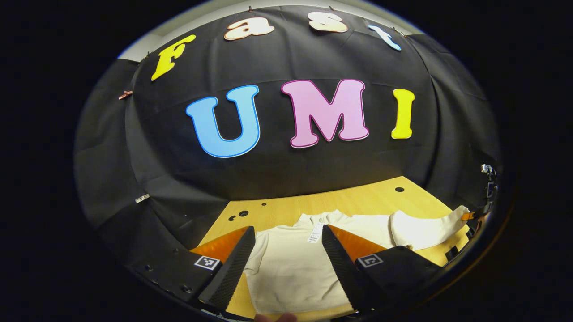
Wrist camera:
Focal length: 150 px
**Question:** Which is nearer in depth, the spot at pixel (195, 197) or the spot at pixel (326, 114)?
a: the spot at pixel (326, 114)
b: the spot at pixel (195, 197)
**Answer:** a

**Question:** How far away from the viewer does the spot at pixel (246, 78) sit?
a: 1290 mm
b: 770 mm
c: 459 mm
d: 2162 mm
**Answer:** c

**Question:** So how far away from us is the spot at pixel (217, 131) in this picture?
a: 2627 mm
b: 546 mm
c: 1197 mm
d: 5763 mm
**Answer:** b

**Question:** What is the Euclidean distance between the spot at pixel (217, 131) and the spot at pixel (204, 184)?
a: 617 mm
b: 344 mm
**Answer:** b

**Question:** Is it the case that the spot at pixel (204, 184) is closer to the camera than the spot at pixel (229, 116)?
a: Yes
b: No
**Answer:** b

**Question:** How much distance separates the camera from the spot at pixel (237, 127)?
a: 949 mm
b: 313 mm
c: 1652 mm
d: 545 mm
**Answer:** d

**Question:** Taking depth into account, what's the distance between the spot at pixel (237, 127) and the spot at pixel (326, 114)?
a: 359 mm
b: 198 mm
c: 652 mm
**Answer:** a

